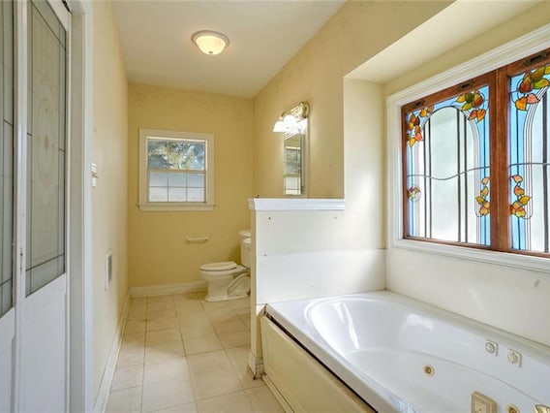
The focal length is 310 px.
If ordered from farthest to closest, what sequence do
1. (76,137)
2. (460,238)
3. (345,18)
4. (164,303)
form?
1. (164,303)
2. (345,18)
3. (460,238)
4. (76,137)

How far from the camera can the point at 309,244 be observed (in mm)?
2166

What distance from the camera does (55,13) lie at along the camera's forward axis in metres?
1.19

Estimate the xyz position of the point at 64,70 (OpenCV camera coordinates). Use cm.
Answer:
(-87, -56, 129)

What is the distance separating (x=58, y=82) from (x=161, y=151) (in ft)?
8.93

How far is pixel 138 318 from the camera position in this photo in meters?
3.03

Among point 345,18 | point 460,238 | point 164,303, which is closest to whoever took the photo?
point 460,238

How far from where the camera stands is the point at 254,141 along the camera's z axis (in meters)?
4.19

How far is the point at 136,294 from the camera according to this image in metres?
3.71

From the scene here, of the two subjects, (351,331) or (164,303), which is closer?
(351,331)

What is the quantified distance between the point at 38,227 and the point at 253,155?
3.31 metres

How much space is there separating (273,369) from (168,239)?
2.46 metres

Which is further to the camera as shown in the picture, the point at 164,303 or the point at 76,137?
the point at 164,303

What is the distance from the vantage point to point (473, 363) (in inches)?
59.5

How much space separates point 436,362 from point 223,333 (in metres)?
1.69

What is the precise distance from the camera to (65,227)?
1289 millimetres

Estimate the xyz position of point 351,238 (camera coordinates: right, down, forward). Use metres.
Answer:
(0.57, 0.24, 2.28)

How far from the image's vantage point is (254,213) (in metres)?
2.06

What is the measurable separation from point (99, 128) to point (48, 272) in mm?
879

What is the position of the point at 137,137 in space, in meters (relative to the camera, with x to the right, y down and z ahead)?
(-1.65, -0.83, 3.71)

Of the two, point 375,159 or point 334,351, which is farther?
point 375,159

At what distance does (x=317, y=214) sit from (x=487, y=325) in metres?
1.17

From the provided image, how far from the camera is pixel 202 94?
4.00 m
